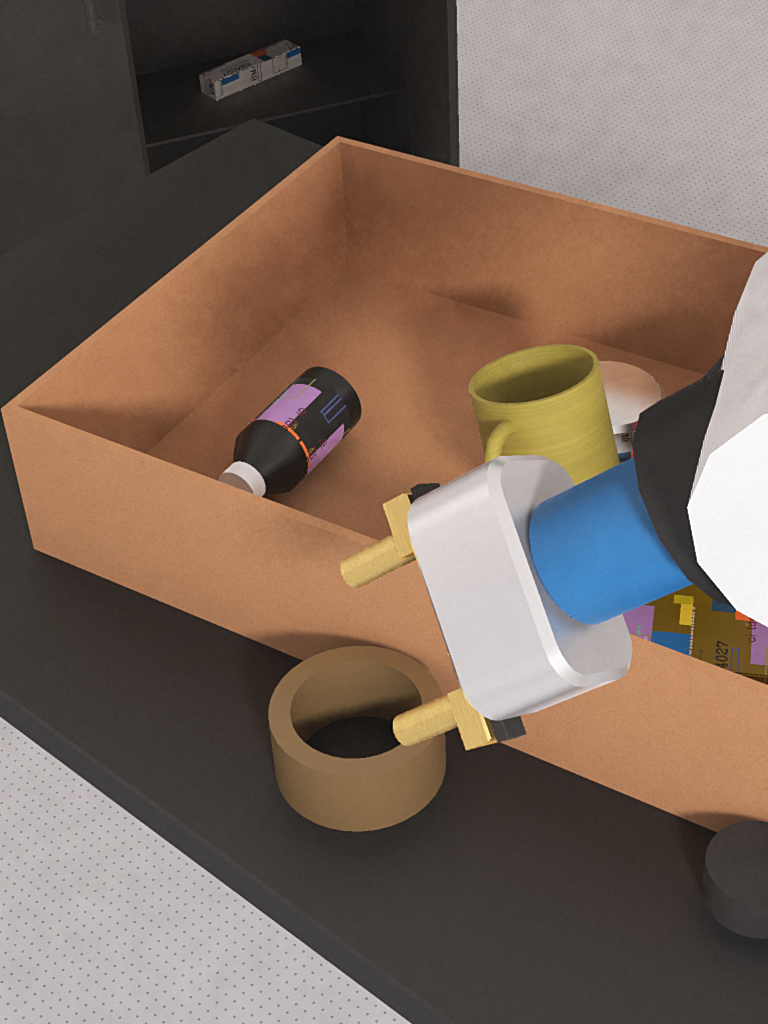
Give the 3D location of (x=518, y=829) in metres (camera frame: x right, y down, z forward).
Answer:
(0.076, 0.180, 0.972)

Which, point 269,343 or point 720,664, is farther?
point 269,343

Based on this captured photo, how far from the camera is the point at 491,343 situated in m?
1.328

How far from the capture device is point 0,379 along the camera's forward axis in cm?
132.6

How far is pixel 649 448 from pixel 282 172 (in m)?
1.006

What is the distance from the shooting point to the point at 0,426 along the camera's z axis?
1.281 m

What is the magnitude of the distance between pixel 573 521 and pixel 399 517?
0.310 ft

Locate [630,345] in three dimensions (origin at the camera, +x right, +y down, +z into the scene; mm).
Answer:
(188, -127, 1307)

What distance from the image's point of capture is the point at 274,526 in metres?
1.016

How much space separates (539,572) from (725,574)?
0.091 metres

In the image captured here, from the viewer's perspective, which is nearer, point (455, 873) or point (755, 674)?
point (455, 873)

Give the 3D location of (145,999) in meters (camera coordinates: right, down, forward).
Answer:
(-0.269, 0.550, 1.937)

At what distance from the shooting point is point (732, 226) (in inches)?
122.85

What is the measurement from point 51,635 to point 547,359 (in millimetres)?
373

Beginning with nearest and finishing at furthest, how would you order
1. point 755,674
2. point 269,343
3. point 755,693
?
point 755,693 < point 755,674 < point 269,343

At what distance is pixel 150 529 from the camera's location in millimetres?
1086

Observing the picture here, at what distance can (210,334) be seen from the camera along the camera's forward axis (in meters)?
1.267

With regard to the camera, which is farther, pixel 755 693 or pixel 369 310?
pixel 369 310

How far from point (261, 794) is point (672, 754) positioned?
0.782ft

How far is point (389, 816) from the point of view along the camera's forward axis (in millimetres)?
972

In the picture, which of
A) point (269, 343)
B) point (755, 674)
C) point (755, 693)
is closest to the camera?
point (755, 693)

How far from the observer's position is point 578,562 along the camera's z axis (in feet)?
2.085

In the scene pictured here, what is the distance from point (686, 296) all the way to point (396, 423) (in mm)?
231
